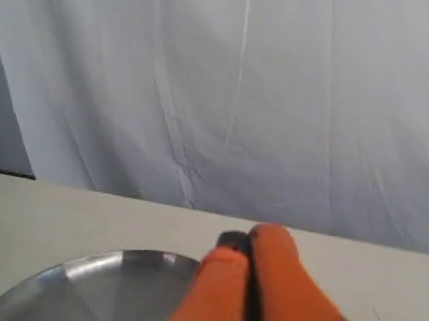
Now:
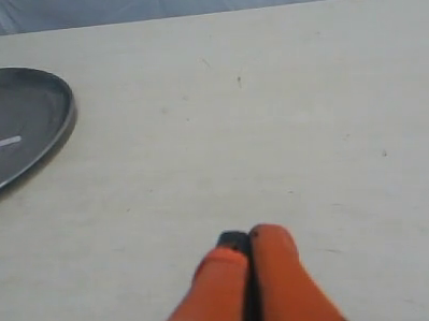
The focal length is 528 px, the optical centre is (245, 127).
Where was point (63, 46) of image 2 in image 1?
hidden
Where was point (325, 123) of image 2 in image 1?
out of view
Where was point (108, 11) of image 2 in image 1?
[279, 201]
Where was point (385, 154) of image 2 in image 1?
out of view
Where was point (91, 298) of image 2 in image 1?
out of view
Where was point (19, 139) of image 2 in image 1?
out of view
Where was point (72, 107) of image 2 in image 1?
out of view
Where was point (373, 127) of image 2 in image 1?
out of view
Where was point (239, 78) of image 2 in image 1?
out of view
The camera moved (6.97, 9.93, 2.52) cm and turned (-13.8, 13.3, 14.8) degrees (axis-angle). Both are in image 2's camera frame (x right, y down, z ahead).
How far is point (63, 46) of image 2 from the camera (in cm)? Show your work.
Same point in image 1: hidden, so can't triangulate
Depth by eye ≈ 65.1 cm
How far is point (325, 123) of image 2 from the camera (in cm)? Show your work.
Same point in image 1: out of view, so can't triangulate
Depth by eye ≈ 43.7 cm
